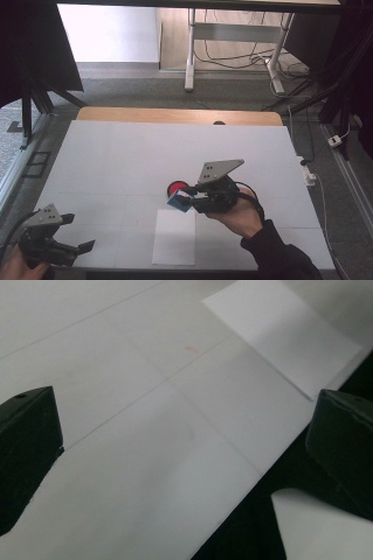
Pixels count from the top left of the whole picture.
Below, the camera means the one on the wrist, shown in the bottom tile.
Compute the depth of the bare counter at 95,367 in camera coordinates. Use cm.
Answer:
I'd say 20.1 cm.
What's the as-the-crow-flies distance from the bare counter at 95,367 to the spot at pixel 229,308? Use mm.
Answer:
About 155 mm apart.
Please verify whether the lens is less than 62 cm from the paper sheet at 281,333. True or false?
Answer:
True.
